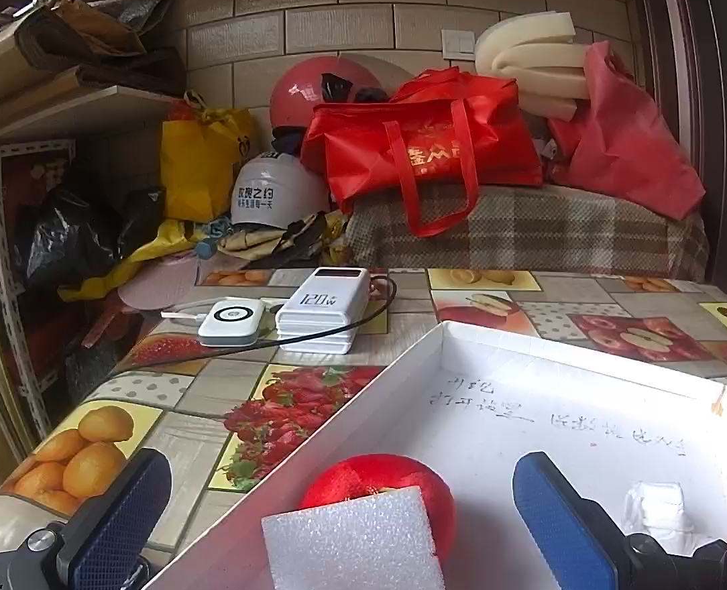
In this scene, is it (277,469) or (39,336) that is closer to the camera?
(277,469)

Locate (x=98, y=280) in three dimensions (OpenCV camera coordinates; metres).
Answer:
(-0.601, -0.049, 0.806)

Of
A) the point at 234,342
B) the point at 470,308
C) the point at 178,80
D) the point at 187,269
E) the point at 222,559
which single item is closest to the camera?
the point at 222,559

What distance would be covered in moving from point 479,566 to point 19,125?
3.063 ft

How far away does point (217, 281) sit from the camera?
0.56 meters

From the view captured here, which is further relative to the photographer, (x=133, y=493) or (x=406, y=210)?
(x=406, y=210)

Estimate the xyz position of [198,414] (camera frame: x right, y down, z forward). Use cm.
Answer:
(-11.8, 8.3, 27.1)

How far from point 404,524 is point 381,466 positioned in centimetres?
5.0

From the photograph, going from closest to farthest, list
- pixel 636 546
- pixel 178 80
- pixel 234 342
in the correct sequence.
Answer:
pixel 636 546
pixel 234 342
pixel 178 80

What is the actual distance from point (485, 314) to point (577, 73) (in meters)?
0.58

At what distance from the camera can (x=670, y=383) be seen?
239 millimetres

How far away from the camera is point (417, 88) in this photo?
700mm

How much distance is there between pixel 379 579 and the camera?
0.10 metres

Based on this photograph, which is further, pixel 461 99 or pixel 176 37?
pixel 176 37

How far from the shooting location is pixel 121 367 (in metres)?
0.33

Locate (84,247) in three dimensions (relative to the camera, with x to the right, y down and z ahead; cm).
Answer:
(-57.2, -11.7, 71.5)

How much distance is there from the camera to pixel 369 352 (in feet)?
1.22

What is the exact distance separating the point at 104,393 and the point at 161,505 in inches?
9.89

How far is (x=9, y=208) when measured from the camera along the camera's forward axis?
2.149ft

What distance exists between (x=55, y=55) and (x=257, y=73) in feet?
1.81

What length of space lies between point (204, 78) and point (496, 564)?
1.16 m

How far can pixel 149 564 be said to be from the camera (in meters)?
0.15

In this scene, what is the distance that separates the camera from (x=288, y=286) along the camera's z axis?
52.7 cm
